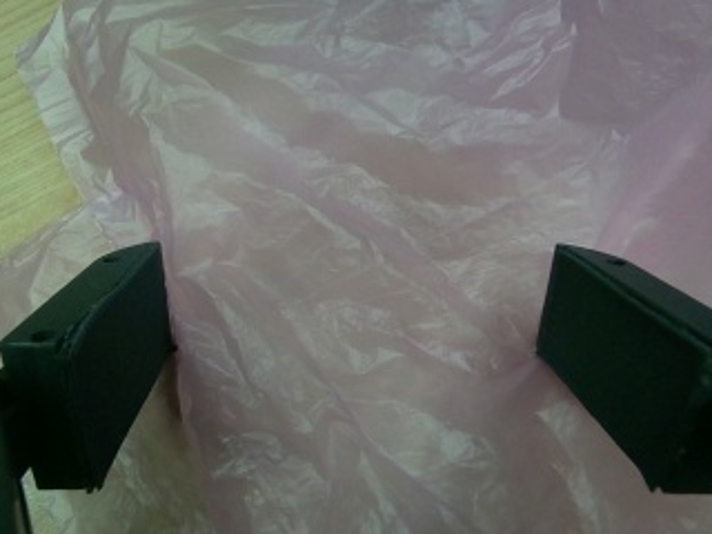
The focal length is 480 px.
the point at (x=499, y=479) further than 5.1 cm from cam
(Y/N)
Y.

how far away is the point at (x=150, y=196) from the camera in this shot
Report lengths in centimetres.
9.9 cm.

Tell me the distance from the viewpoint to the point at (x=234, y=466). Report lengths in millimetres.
80 mm.

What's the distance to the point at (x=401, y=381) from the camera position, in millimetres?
89 mm.

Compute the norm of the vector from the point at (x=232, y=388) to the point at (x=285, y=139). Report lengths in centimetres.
5.6 cm.

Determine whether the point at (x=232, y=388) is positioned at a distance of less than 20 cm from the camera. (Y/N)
Y.

